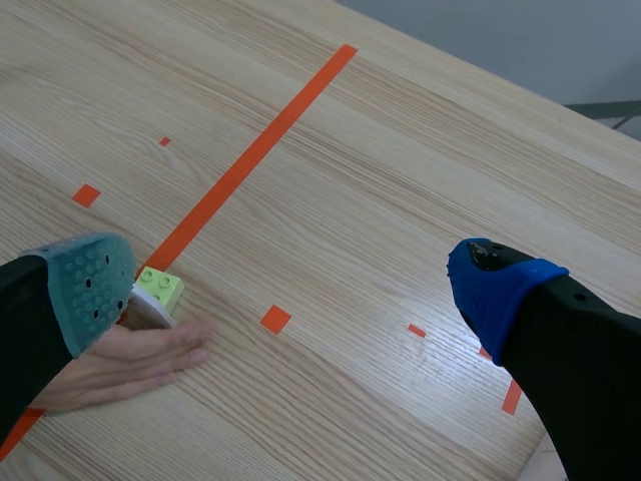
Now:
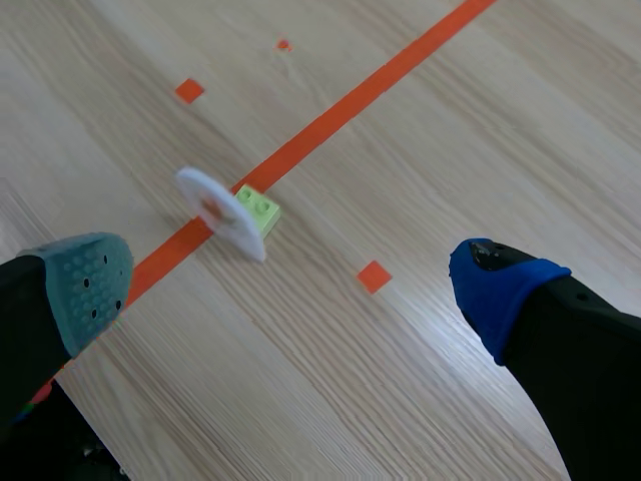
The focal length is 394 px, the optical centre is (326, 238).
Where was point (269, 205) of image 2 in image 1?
[170, 279]
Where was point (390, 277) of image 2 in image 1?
[289, 316]
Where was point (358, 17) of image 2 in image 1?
[225, 107]
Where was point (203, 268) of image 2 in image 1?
hidden
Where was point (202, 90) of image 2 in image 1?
[98, 193]
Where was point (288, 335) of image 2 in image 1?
[209, 389]
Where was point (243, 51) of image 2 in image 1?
[130, 152]
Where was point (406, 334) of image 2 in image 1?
[313, 362]
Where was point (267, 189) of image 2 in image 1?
[169, 266]
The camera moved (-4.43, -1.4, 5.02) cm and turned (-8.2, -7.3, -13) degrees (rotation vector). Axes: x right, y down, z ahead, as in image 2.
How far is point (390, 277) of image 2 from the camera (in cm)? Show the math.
Same point in image 1: (289, 316)
Lens distortion: small
Corrected for the turn = (289, 316) rotated by (8.2, 7.3, 13) degrees = (329, 254)
Disparity in x = 329 - 390 = -61 px
Pixels from centre = 329 - 326 = 3 px
Depth = (focal length × move right - pixels from centre × move ahead) / disparity = (394 × (-4.43) - 3 × 5.02) / (-61) = (-1745.42 - 15.06) / (-61) = -1760.48 / (-61) = 28.9 cm
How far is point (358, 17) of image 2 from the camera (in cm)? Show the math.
Same point in image 1: (225, 107)
Lens distortion: small
Corrected for the turn = (225, 107) rotated by (8.2, 7.3, 13) degrees = (312, 30)
Disparity in x = 312 - 358 = -46 px
Pixels from centre = 312 - 326 = -14 px
Depth = (focal length × move right - pixels from centre × move ahead) / disparity = (394 × (-4.43) - (-14) × 5.02) / (-46) = (-1745.42 - (-70.28)) / (-46) = -1675.14 / (-46) = 36.4 cm
